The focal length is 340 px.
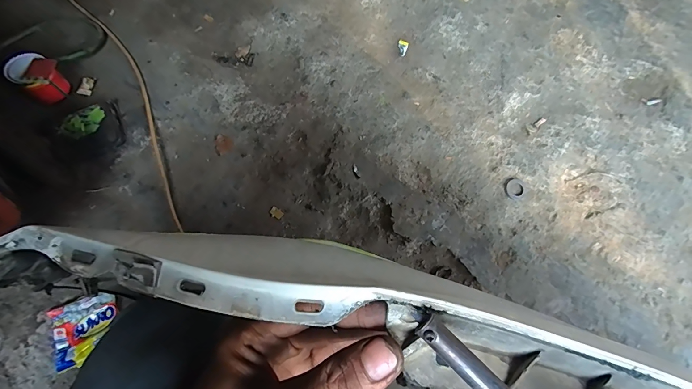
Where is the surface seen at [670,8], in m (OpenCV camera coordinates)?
(0.846, -0.484, 0.878)

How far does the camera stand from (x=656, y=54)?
835mm

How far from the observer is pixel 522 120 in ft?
2.516

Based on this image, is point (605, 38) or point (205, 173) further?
point (605, 38)

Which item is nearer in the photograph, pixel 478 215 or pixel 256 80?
pixel 478 215

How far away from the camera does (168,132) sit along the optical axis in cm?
72.2

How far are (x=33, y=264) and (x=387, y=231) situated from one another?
54.2 centimetres

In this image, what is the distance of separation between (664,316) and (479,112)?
0.525 metres

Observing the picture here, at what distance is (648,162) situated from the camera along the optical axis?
0.743 meters

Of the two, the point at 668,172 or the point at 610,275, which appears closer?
the point at 610,275

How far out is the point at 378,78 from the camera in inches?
31.24

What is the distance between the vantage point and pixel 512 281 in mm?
633

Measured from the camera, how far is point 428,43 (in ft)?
2.754

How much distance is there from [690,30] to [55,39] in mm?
1556

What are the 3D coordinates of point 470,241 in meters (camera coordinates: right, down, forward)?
(0.242, 0.092, 0.653)

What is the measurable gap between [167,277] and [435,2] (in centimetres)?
95.3

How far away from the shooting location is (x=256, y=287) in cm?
14.7

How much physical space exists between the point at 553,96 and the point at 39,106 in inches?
44.01

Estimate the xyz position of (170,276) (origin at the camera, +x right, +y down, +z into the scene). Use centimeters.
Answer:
(-7.9, 3.7, 15.2)

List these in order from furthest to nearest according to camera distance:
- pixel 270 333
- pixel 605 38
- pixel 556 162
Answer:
pixel 605 38 → pixel 556 162 → pixel 270 333

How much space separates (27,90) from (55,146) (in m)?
0.132

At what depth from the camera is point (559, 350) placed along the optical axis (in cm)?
17.8

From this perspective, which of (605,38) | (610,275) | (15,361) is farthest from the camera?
(605,38)
